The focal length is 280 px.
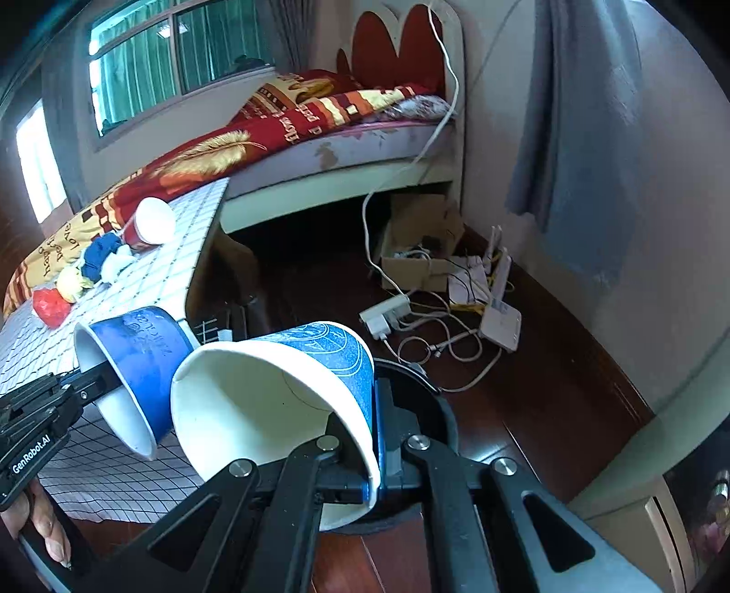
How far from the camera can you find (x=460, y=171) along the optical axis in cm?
85.1

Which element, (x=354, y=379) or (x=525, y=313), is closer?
(x=354, y=379)

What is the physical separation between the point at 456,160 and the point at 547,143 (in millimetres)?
479

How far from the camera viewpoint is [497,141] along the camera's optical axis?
65.2 centimetres

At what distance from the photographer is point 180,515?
4.2 centimetres

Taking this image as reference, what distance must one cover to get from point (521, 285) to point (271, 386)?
0.84 metres

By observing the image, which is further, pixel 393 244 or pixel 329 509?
pixel 393 244

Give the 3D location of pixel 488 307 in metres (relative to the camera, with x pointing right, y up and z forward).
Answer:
(0.322, 0.019, 0.701)

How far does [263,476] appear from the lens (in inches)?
2.64

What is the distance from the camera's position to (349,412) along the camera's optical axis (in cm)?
7.6

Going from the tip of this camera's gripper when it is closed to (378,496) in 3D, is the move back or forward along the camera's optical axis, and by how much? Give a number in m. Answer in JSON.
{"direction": "back", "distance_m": 0.062}

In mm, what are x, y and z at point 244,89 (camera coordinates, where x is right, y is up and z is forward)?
(-890, 1624, 1381)

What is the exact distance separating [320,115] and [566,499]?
1.08 meters

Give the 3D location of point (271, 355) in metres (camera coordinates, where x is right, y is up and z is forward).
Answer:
(-0.028, -0.012, 0.076)

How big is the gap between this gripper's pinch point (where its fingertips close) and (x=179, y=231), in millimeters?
393

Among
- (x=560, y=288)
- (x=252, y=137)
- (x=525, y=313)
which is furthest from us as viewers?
(x=525, y=313)

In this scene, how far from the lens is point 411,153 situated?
0.75 m

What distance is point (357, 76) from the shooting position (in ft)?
3.69

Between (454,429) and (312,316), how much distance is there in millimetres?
592

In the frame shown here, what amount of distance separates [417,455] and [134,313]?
0.500ft

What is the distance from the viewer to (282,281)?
37.55 inches

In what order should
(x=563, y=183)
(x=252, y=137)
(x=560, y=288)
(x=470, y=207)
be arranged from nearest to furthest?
(x=563, y=183), (x=252, y=137), (x=560, y=288), (x=470, y=207)

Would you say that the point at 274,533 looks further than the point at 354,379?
No

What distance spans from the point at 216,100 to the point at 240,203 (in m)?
1.60

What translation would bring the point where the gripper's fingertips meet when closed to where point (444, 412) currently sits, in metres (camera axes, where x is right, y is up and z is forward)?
(0.094, -0.085, 0.197)

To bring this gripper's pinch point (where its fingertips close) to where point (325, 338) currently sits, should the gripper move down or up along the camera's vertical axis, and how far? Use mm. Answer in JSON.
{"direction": "up", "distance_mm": 27}

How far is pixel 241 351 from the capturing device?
7.4cm
